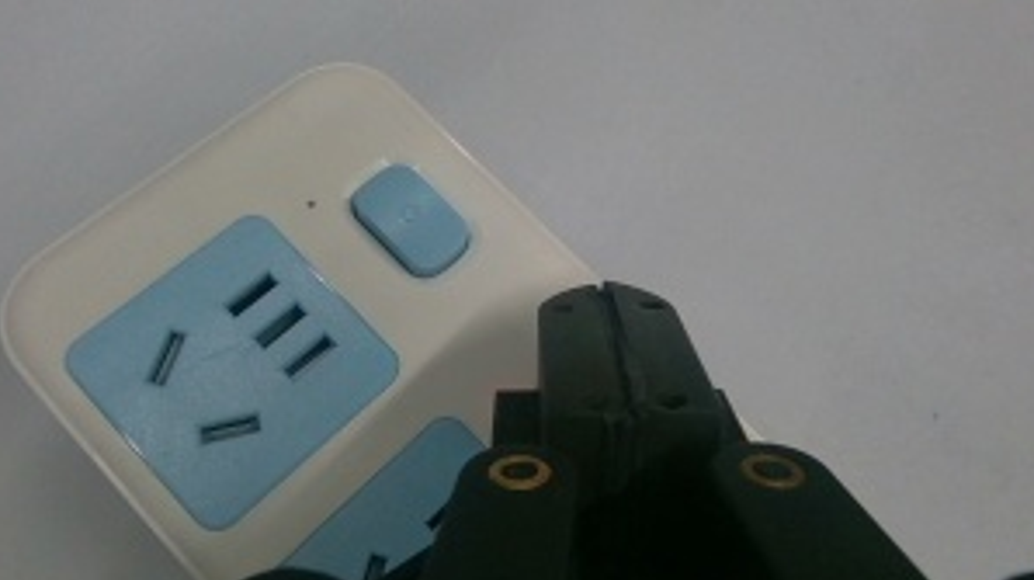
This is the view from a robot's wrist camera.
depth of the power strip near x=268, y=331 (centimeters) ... 11
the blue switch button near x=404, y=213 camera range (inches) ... 5
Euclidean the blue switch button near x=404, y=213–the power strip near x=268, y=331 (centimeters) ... 3
